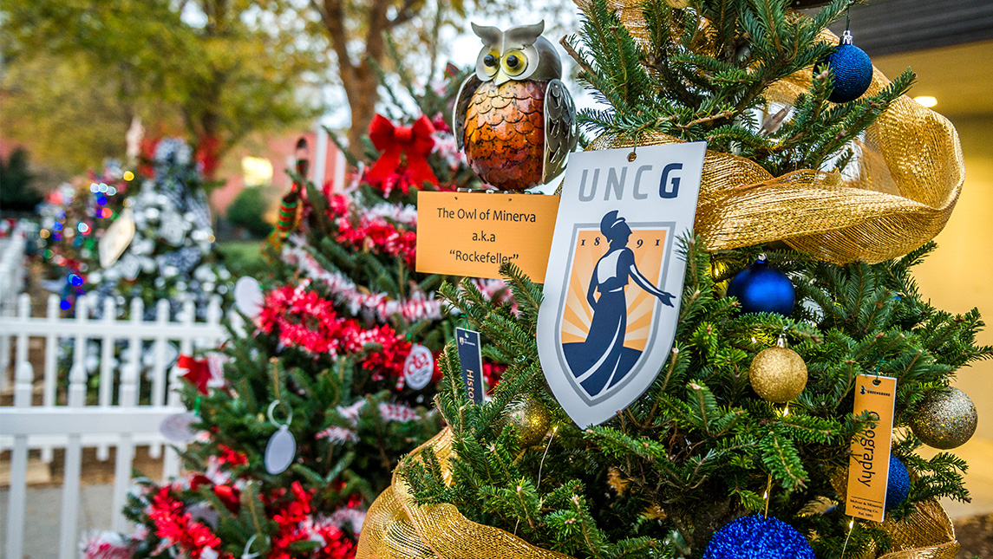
Input: The white oval ornament at [280, 444] width?
Output: About 5.1 cm
Input: How wide is the metal owl figurine from the gripper's point of view?
Output: About 13.1 cm
Input: Which sits closer to the camera, the hanging gift tag at [871, 448] or the metal owl figurine, in this frame?
Output: The hanging gift tag
Input: Can I get the width of the hanging gift tag at [871, 448]?
Output: About 3.4 cm
Input: So how long's the hanging gift tag at [871, 448]?
Output: About 13.0 cm
